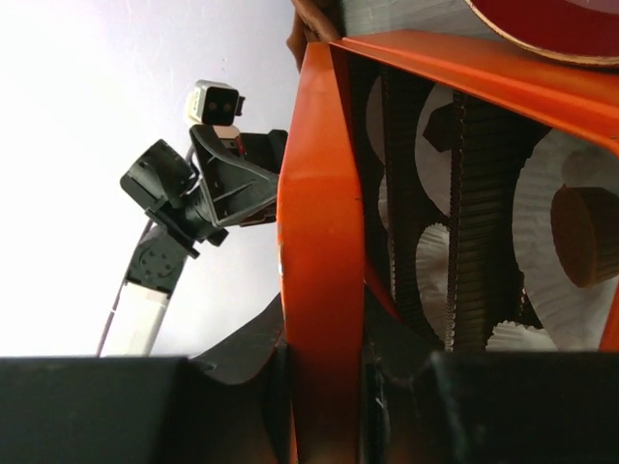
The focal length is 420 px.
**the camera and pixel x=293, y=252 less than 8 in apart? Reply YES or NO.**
YES

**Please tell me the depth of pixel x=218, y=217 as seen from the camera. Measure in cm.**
It's roughly 39.2 cm from the lens.

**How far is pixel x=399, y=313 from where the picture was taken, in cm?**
About 33.1 cm from the camera.

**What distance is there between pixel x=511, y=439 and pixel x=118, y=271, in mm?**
About 895 mm.

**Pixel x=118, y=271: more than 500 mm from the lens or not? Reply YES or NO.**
YES

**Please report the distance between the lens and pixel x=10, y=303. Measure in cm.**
The camera is 83.2 cm from pixel x=10, y=303.

